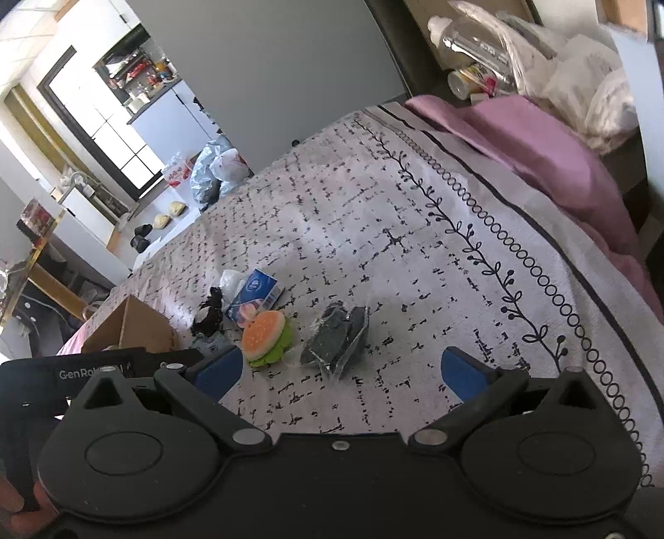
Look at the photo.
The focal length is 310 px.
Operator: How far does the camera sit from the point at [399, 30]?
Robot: 45.4 cm
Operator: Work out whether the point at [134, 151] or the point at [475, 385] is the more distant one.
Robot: the point at [134, 151]
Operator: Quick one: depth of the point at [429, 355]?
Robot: 23.2 cm
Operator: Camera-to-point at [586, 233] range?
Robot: 21.8 cm
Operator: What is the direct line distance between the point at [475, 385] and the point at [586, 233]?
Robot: 23.4 cm
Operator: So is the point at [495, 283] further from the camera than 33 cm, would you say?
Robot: no
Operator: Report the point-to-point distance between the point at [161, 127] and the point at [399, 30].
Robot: 242.4 cm
